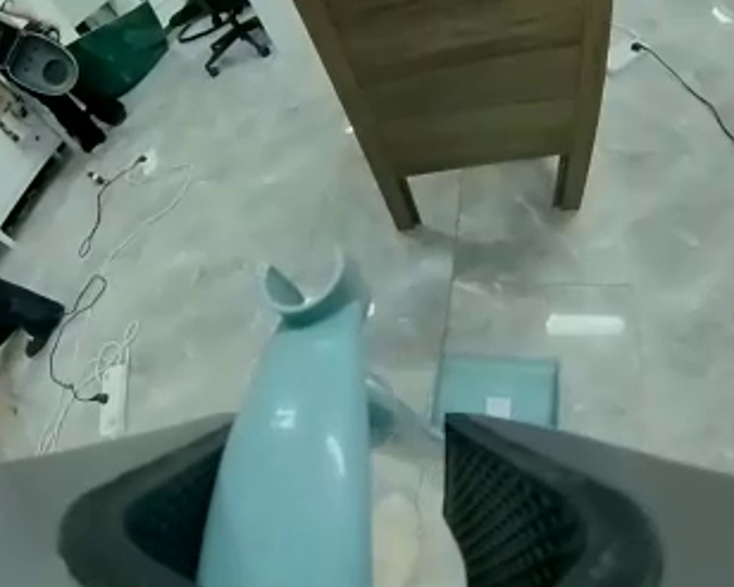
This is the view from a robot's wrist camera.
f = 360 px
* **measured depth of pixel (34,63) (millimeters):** 1303
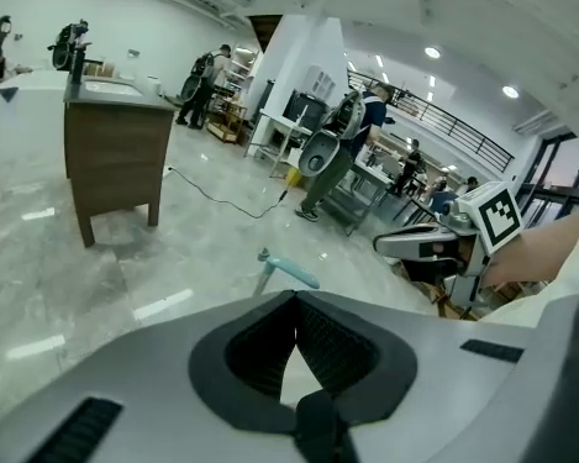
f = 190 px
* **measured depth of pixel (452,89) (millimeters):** 3195
